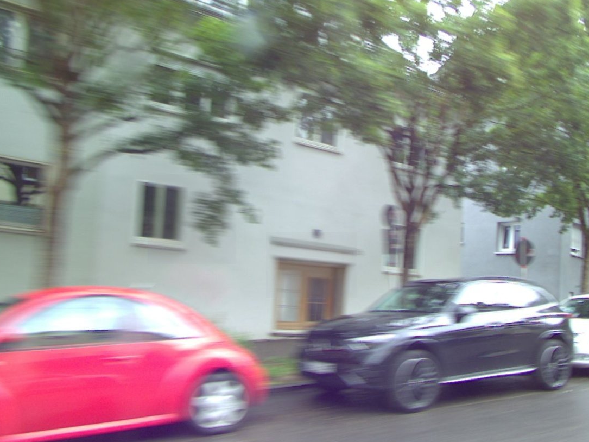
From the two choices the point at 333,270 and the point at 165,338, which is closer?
the point at 165,338

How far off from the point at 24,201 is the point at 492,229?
17.2 m

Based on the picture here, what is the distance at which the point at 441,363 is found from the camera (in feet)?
21.7

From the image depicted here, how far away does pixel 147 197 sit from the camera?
1667cm

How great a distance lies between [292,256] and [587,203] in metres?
8.15

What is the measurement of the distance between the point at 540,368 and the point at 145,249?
7.91 metres

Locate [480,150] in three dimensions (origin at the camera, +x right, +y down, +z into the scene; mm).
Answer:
(4728, -1688, 13824)

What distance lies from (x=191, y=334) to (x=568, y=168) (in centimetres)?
954

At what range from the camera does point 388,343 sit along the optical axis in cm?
622

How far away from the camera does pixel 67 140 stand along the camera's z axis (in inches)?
276

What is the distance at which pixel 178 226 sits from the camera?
1656 centimetres

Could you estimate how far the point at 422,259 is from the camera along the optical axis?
1582 centimetres

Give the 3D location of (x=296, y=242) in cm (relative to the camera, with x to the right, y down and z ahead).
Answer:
(5, 57, 1390)

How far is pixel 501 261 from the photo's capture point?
21.3 metres

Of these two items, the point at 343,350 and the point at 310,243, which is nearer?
the point at 343,350

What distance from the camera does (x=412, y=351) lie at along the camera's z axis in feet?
21.2

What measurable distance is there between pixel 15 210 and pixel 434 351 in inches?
327

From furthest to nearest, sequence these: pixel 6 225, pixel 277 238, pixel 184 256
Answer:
pixel 277 238 > pixel 184 256 > pixel 6 225

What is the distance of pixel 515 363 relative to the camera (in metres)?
7.54

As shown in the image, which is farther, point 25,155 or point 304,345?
point 25,155

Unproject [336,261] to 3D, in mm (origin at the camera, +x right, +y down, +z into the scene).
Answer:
(1132, 1075, 14352)

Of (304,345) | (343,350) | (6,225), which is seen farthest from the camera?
(6,225)

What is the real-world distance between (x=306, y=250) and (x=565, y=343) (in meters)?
7.23
